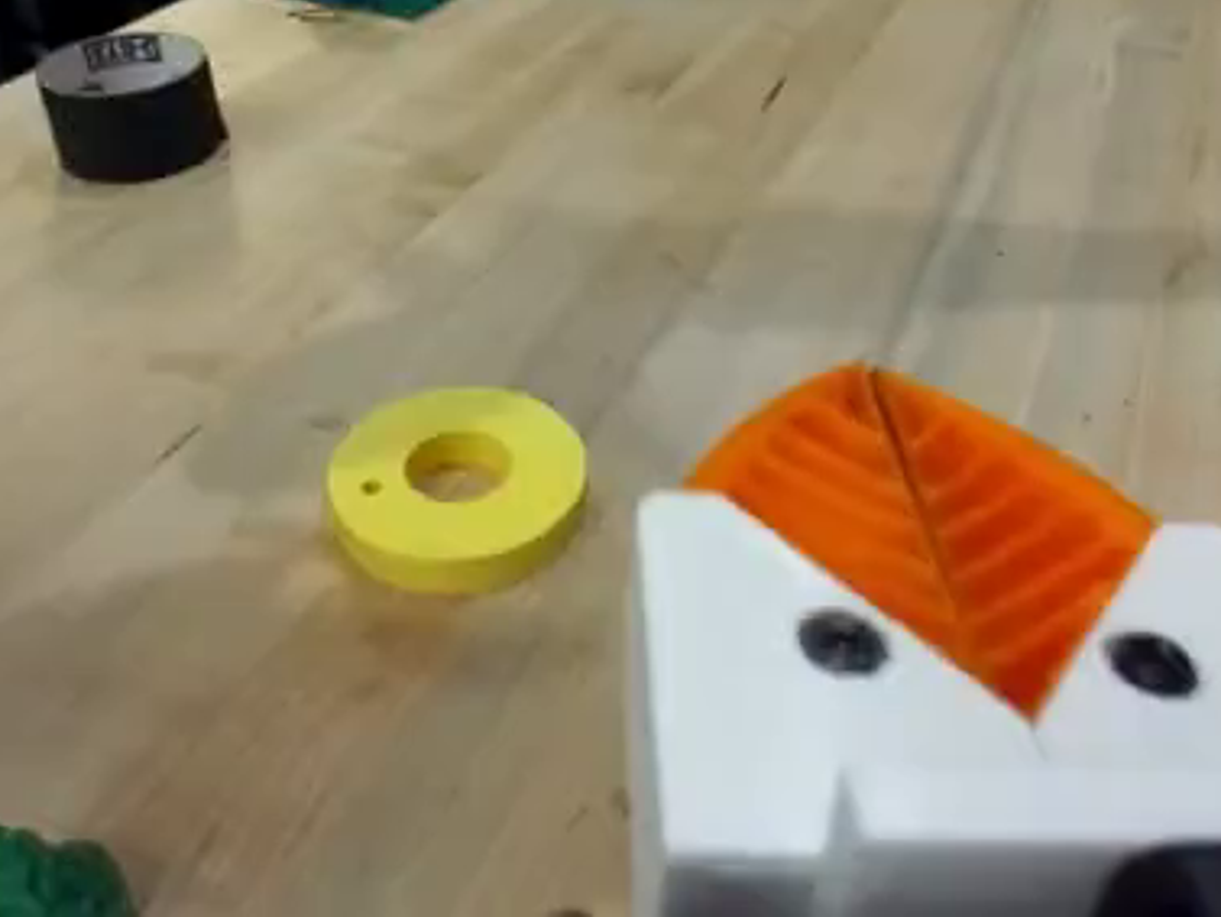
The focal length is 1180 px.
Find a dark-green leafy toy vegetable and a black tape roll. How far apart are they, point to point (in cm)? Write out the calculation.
Dark-green leafy toy vegetable: pixel (63, 870), depth ≈ 28.0 cm
Black tape roll: pixel (127, 89), depth ≈ 59.8 cm
Gap in the image plane ≈ 27.6 cm
Depth gap = 59.8 - 28.0 = 31.8 cm
Total distance = sqrt(gap in the image plane^2 + depth gap^2) = sqrt(27.6^2 + 31.8^2) = 42.1 cm
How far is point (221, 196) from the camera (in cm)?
59.9
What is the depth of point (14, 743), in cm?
33.7
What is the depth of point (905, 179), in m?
0.608
